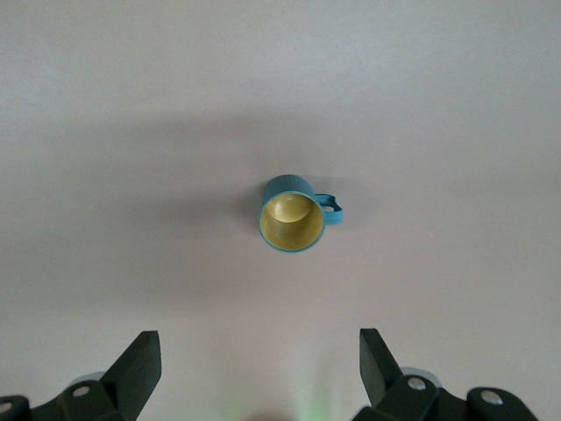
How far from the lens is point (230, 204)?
0.508 m

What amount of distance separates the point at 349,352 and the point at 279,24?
534 millimetres

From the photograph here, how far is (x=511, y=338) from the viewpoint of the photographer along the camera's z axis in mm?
597

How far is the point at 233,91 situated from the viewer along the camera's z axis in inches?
17.81

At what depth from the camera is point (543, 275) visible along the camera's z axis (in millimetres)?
553

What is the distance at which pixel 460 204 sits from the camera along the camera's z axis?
0.510 m

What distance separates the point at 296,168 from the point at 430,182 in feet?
0.653

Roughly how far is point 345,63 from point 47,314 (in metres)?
0.622

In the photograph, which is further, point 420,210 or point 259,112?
point 420,210

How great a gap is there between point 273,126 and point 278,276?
237 millimetres

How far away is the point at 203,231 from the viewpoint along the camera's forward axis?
0.522m

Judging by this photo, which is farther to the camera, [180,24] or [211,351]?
[211,351]

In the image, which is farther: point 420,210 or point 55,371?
point 55,371

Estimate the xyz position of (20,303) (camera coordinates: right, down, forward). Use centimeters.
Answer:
(-44.0, 15.3, 56.4)

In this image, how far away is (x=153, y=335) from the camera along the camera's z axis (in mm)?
150

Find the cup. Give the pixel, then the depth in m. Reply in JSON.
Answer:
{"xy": [294, 214], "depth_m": 0.507}

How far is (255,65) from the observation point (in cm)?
44.1

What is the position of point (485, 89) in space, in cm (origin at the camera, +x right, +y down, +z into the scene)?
(27.3, -16.6, 45.3)
